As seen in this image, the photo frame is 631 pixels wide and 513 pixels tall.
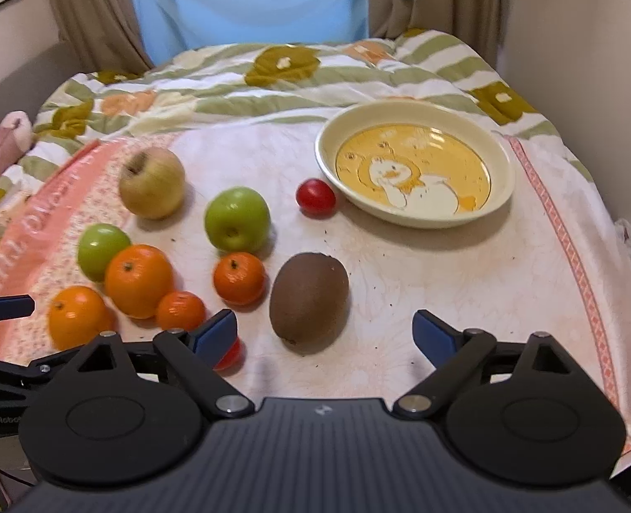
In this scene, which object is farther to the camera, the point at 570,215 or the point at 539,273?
the point at 570,215

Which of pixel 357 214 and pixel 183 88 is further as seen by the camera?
pixel 183 88

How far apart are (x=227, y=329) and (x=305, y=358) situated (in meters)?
0.090

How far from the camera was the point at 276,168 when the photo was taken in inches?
12.49

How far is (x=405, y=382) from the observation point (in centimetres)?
18.3

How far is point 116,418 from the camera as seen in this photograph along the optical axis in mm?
46

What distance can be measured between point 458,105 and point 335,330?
28.77 inches

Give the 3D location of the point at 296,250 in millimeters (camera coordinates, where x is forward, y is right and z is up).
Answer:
(253, -16, 5)

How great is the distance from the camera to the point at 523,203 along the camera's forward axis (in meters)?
0.265

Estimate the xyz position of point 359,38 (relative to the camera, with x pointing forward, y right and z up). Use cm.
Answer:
(123.3, 21.0, 106.4)

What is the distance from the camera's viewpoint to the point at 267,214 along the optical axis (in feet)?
0.779

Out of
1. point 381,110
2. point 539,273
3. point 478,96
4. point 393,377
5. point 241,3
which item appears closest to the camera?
point 393,377

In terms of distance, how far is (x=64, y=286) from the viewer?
0.243 m

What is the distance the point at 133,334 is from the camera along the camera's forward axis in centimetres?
21.4

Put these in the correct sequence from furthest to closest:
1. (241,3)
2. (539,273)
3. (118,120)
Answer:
(241,3)
(118,120)
(539,273)

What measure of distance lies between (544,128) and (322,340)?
30.01 inches

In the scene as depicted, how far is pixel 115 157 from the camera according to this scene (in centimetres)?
37.3

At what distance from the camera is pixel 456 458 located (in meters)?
0.041

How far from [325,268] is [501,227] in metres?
0.175

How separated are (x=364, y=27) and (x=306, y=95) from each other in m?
0.834

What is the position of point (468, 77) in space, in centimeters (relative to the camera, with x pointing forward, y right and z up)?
(80.5, 50.5, 58.4)

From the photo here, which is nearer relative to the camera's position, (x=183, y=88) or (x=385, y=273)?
(x=385, y=273)

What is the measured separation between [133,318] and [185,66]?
1.237 metres
